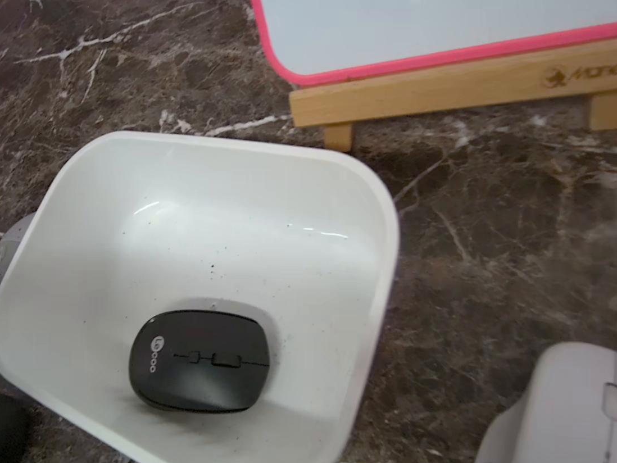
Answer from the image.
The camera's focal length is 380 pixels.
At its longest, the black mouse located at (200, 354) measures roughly 3.5 inches.
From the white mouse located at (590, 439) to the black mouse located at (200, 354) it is 7.5 inches.
